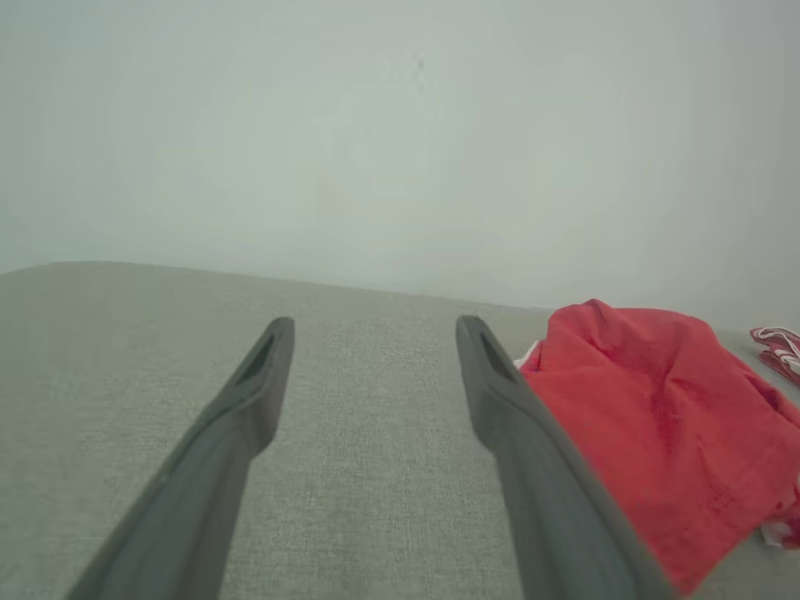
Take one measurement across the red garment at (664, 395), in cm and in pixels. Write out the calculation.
Physical size ≈ 15.4 cm
Endpoints: (595, 300), (759, 526)
Size in the image = √((759 - 595)² + (526 - 300)²) = 279 px
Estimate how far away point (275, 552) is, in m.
0.187
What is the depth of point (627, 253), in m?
0.617
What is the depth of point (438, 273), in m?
0.617
